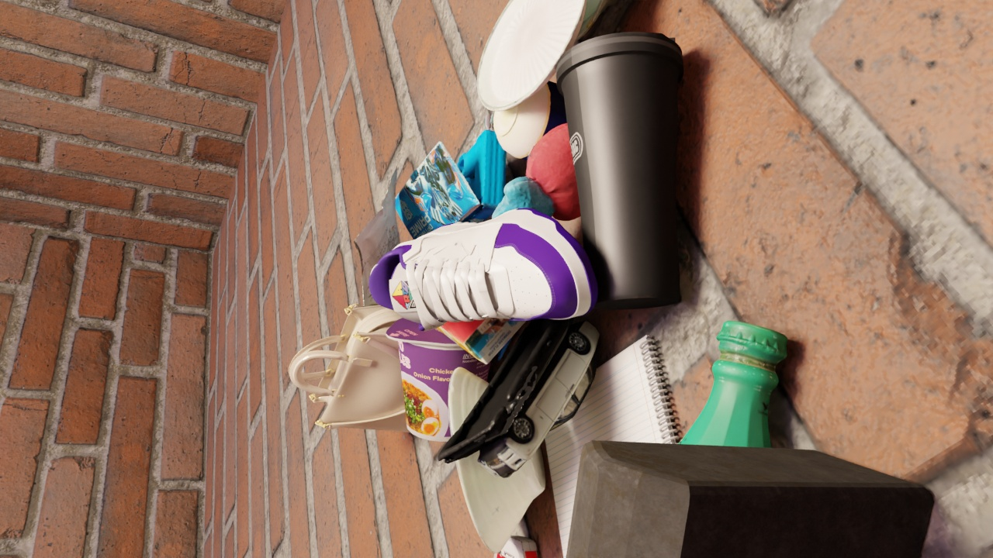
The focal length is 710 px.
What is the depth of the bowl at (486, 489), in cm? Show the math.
Edges: (459, 367), (508, 540)
Actual span parallel to the image plane: about 17.3 cm
Span in pixels = sqrt((508 - 459)^2 + (540 - 367)^2) = 180 px
Distance from the camera = focal length * actual span / span in pixels = 710 * 17.3 / 180 = 68.2 cm
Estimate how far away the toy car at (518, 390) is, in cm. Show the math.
Edges: (586, 322), (482, 468)
Actual span parallel to the image plane: about 15.5 cm
Span in pixels = sqrt((586 - 482)^2 + (468 - 322)^2) = 179 px
Distance from the camera = focal length * actual span / span in pixels = 710 * 15.5 / 179 = 61.5 cm
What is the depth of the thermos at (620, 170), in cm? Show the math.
Edges: (620, 32), (620, 308)
Actual span parallel to the image plane: about 22.8 cm
Span in pixels = 308 - 32 = 276 px
Distance from the camera = focal length * actual span / span in pixels = 710 * 22.8 / 276 = 58.7 cm
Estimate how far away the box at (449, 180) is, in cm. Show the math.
Edges: (395, 198), (504, 170)
Actual span parallel to the image plane: about 13.9 cm
Span in pixels = sqrt((504 - 395)^2 + (198 - 170)^2) = 113 px
Distance from the camera = focal length * actual span / span in pixels = 710 * 13.9 / 113 = 87.3 cm
